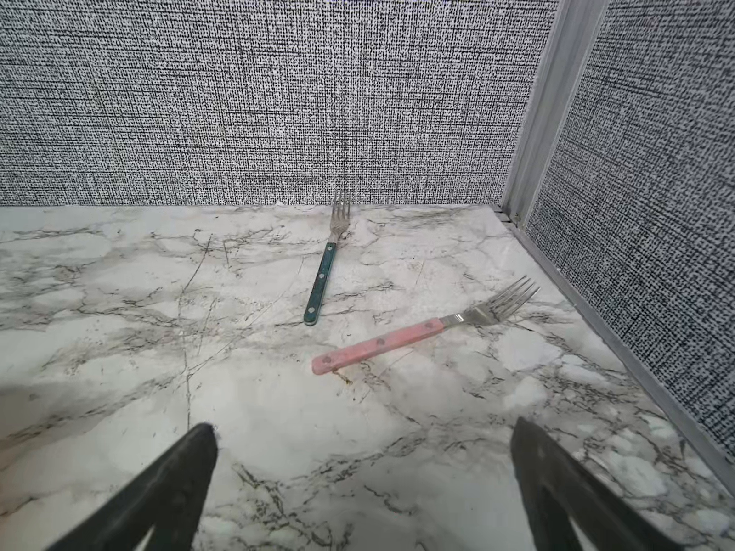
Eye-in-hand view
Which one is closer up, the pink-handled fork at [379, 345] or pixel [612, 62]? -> The pink-handled fork at [379, 345]
